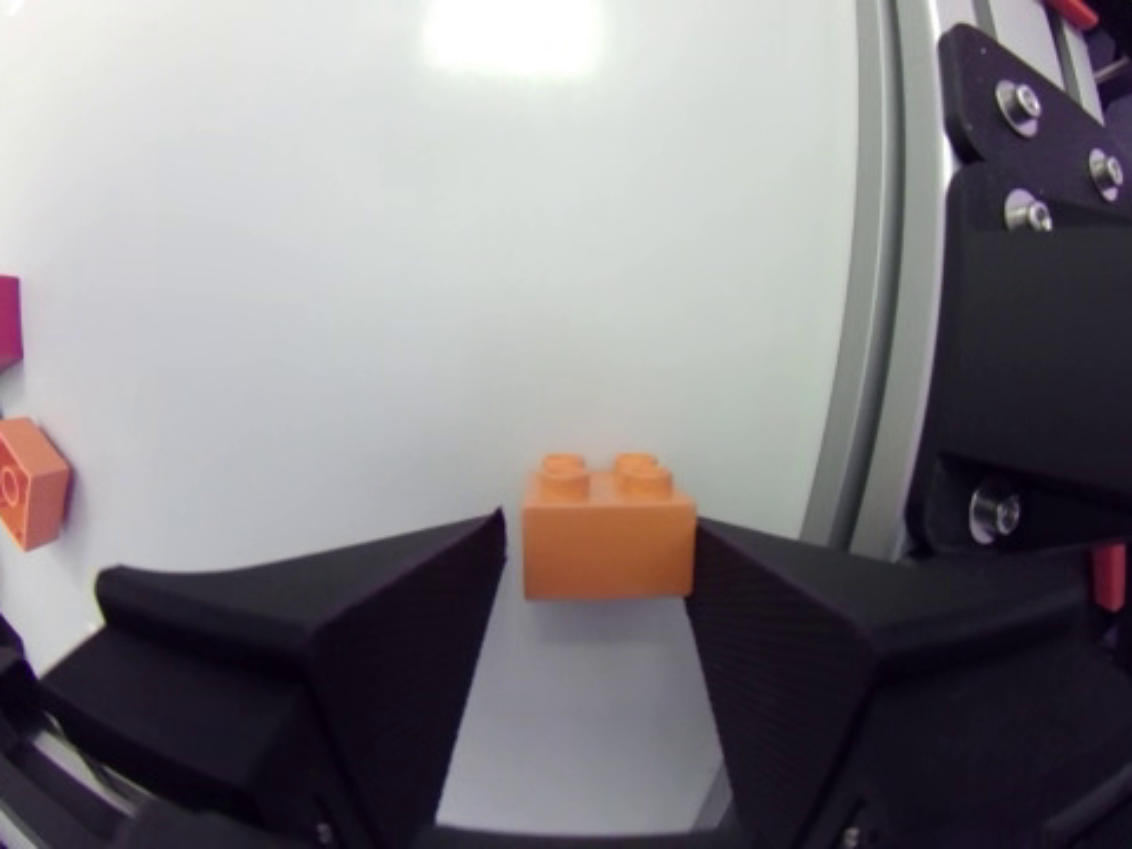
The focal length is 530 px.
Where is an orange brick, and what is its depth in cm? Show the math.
Position in the image: (607, 524)
Edges: (522, 525), (694, 525)
Size in pixels = 694 − 522 = 172 px
True size ≈ 3.0 cm
Distance = focal length × true size / size in pixels = 530 × 3.0 / 172 = 9.2 cm
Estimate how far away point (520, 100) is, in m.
0.119
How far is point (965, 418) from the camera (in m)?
0.077
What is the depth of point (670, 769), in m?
0.130
